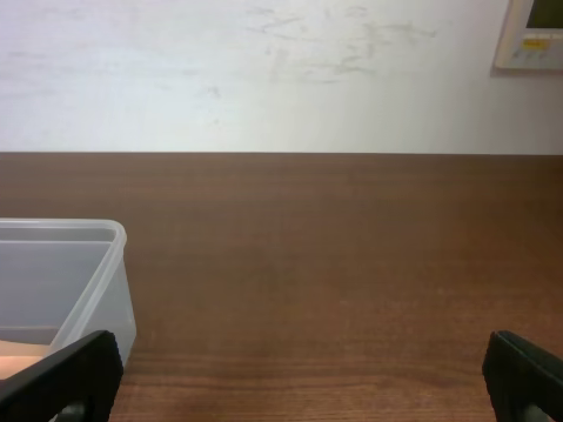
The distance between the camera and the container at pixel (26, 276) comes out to 28.0 centimetres.
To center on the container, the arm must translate left.
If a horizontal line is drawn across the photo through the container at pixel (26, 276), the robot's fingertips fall below it.
